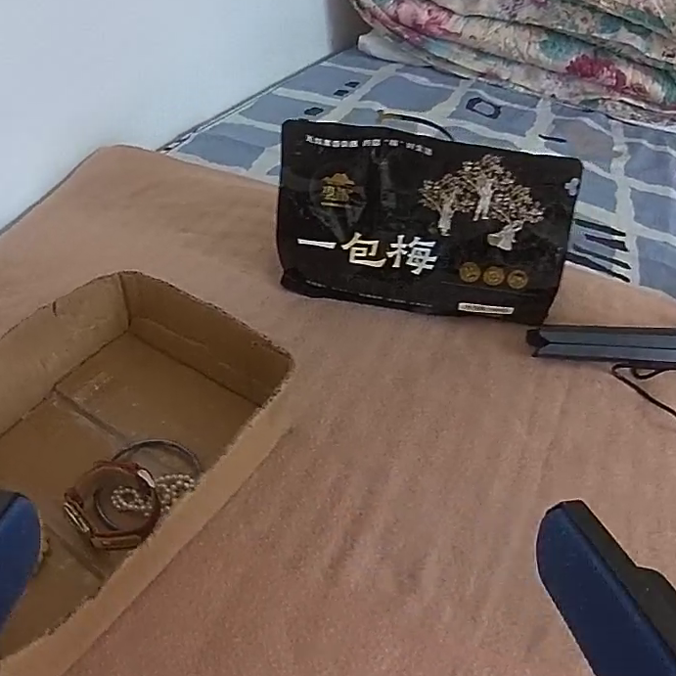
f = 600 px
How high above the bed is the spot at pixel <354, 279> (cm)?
2.0 cm
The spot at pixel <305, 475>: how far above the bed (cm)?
0.0 cm
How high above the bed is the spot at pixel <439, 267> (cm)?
4.3 cm
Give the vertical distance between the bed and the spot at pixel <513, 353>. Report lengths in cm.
0.0 cm
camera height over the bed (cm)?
32.3 cm
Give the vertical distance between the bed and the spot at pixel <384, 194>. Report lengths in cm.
9.5 cm
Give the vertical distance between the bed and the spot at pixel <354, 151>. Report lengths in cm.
12.6 cm
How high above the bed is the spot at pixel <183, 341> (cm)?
2.1 cm
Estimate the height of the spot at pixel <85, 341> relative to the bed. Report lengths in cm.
2.1 cm
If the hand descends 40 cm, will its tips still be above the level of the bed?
no
